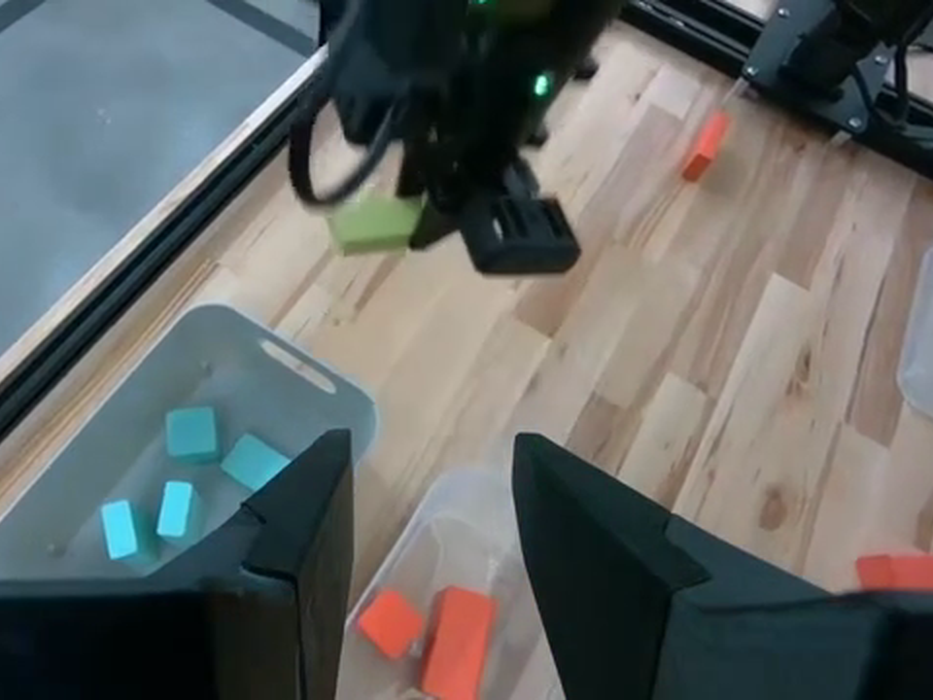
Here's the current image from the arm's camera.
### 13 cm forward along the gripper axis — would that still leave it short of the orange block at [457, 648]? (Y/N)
Y

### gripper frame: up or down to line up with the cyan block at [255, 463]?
down

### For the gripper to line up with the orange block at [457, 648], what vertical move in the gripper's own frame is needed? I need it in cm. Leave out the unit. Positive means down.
22.7

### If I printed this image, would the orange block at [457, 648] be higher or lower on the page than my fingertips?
lower

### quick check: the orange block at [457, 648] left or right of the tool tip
right

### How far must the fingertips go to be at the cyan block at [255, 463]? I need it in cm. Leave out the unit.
32.3

